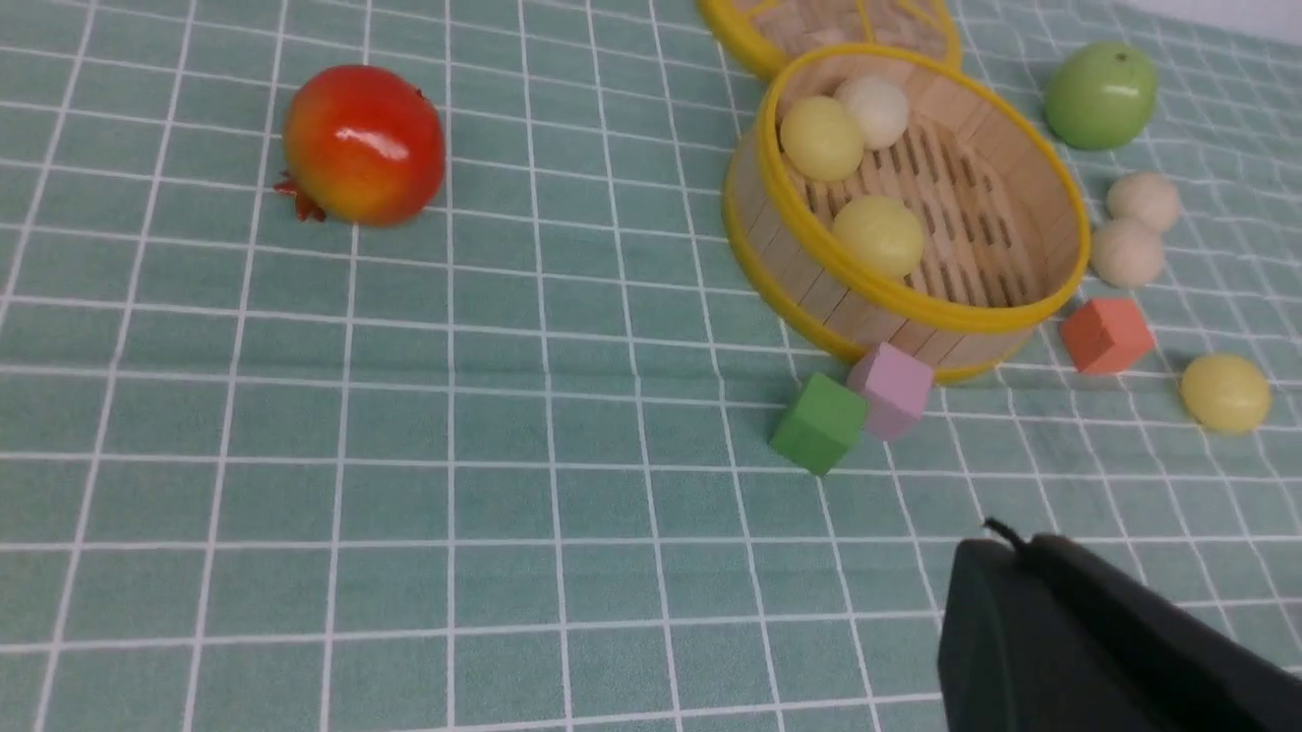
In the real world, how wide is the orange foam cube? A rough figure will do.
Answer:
5cm
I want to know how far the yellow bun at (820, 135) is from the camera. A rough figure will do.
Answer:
55cm
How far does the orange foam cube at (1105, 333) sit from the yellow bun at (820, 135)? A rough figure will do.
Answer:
21cm
